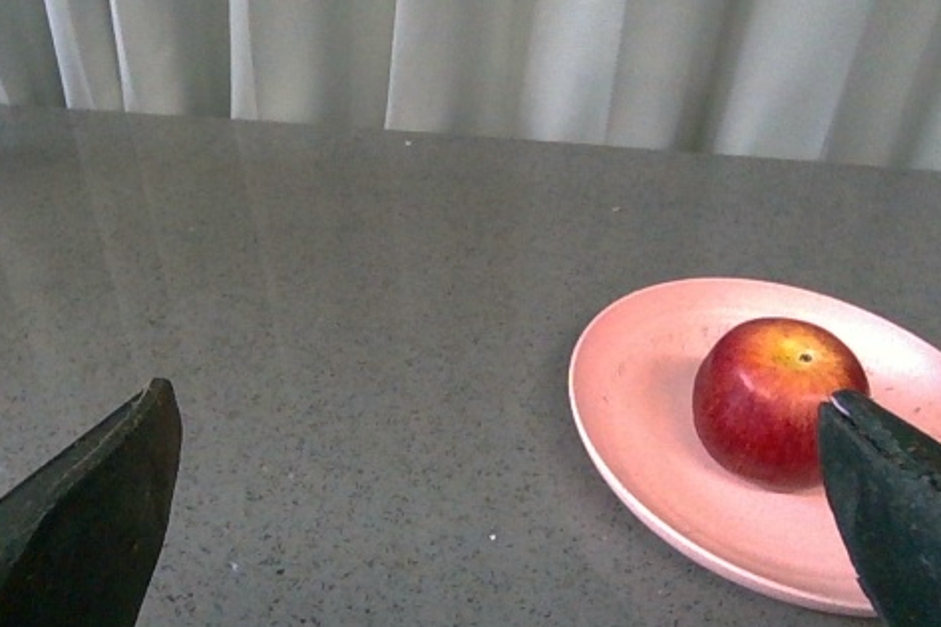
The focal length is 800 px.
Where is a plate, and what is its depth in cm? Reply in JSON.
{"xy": [639, 417], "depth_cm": 42.7}
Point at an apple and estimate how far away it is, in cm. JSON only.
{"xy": [776, 395], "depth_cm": 35.5}
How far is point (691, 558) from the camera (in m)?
0.336
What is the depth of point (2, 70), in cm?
78.3
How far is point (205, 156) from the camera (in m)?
0.717
